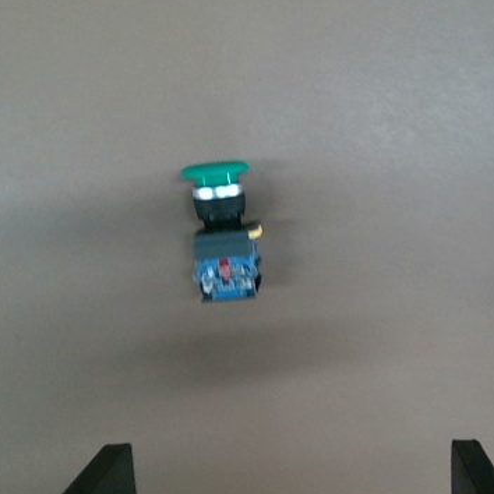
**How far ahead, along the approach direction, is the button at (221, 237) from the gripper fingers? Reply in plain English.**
141 millimeters more.

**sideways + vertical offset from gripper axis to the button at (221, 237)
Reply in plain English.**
The offset is 47 millimeters to the left and 53 millimeters up.

